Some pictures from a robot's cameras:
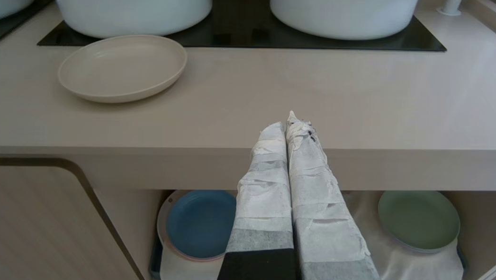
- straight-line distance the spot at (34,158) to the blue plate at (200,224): 43.7 centimetres
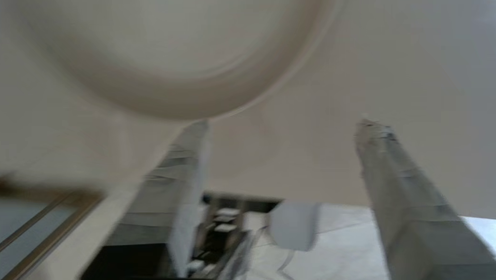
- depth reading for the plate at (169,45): 19.3 centimetres
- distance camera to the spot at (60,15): 19.8 centimetres
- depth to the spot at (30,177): 26.5 centimetres
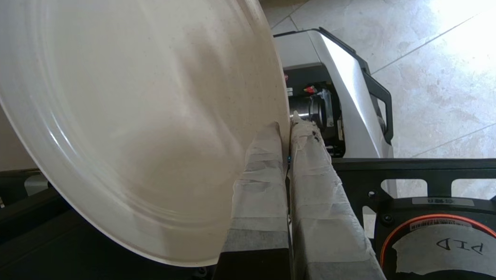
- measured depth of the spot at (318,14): 102.7 centimetres
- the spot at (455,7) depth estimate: 86.2 centimetres
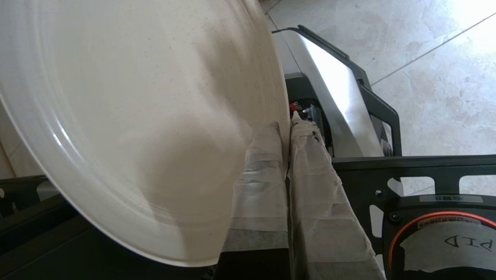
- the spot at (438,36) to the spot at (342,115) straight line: 32.7 centimetres
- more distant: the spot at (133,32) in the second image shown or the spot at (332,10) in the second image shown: the spot at (133,32) in the second image shown
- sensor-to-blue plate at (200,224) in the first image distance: 76.4 centimetres
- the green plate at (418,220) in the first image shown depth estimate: 74.8 centimetres
